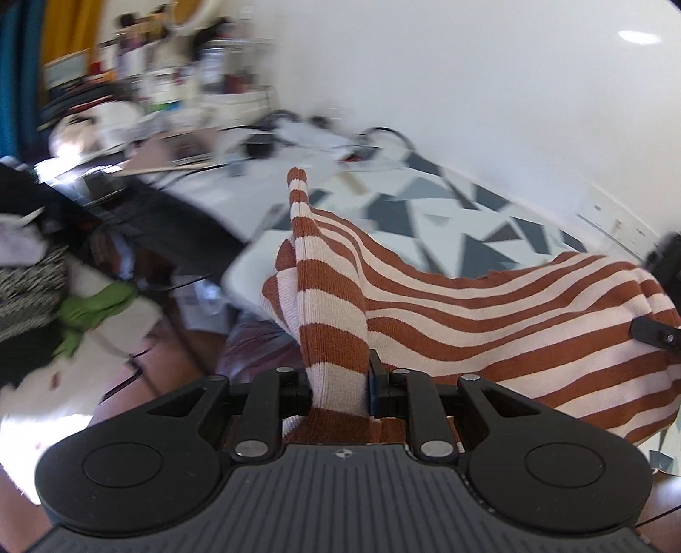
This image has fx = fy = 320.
| pixel column 167, row 84 depth from viewpoint | 24.0 in |
| pixel column 407, row 394 depth from viewpoint | 3.4 in |
| pixel column 266, row 221 depth from viewpoint | 16.1 in |
| pixel column 446, row 98 depth from viewpoint | 25.6 in |
| pixel column 435, row 409 depth from viewpoint | 3.0 in |
| pixel column 290, row 113 depth from viewpoint | 32.1 in |
| pixel column 318, row 72 depth | 28.6 in |
